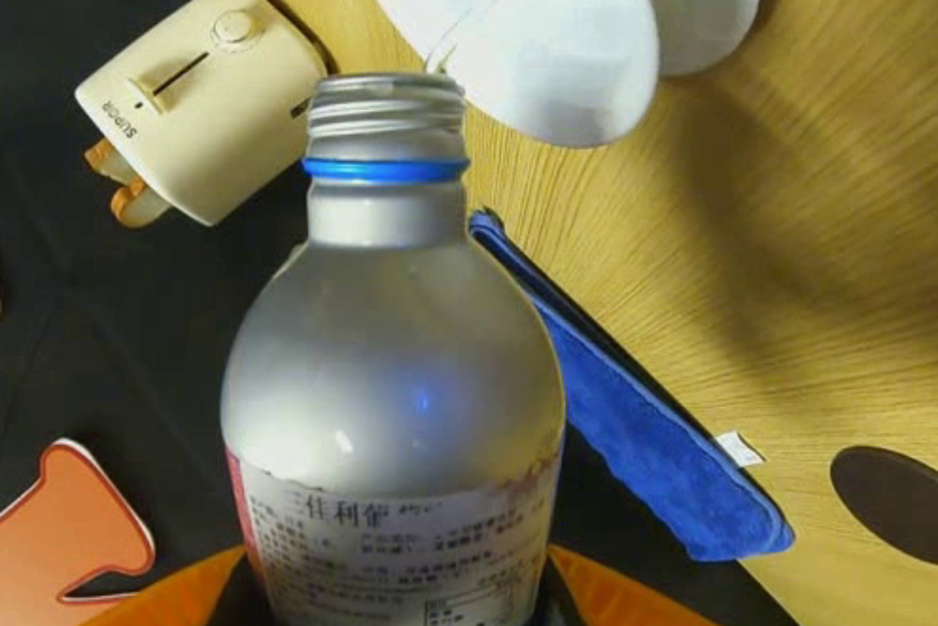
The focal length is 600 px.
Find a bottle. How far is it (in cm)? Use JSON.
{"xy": [392, 386], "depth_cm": 8.5}
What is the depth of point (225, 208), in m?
0.464
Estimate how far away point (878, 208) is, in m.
0.124
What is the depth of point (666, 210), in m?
0.216
